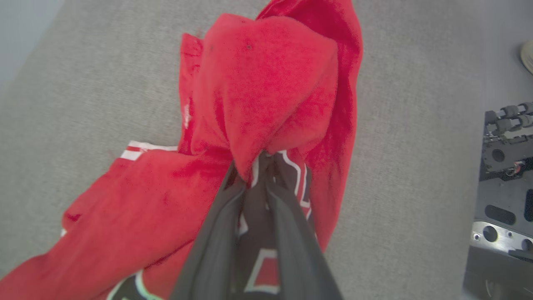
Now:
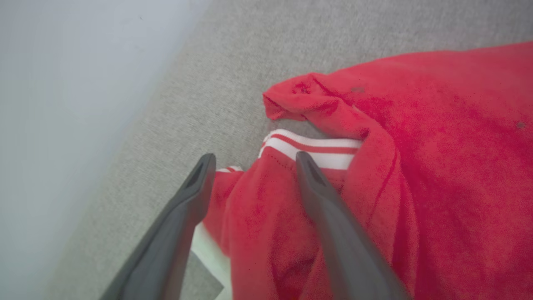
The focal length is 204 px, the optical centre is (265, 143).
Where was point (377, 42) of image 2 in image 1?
[152, 33]
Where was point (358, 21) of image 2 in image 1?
[144, 18]
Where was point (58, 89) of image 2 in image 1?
out of view
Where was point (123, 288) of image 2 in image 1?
on the gripper
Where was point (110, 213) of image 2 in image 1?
out of view
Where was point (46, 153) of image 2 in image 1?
out of view
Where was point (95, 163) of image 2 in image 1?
out of view
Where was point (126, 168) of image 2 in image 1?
out of view
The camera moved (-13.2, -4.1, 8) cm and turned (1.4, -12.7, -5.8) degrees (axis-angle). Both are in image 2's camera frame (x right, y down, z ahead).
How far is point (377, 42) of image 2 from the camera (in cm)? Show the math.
Same point in image 1: (152, 33)
Lens distortion: small
Corrected for the turn = (152, 33) rotated by (-1.4, 12.7, 5.8) degrees = (216, 40)
Parallax in x = 216 - 377 = -161 px
Pixels from centre = 216 - 265 = -49 px
Depth = (focal length * move right - pixels from centre * move ahead) / parallax = (204 * (-13.2) - (-49) * 8) / (-161) = (-2692.8 - (-392)) / (-161) = -2300.8 / (-161) = 14.3 cm
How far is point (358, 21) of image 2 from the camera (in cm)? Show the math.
Same point in image 1: (144, 18)
Lens distortion: small
Corrected for the turn = (144, 18) rotated by (-1.4, 12.7, 5.8) degrees = (211, 27)
Parallax in x = 211 - 358 = -147 px
Pixels from centre = 211 - 265 = -54 px
Depth = (focal length * move right - pixels from centre * move ahead) / parallax = (204 * (-13.2) - (-54) * 8) / (-147) = (-2692.8 - (-432)) / (-147) = -2260.8 / (-147) = 15.4 cm
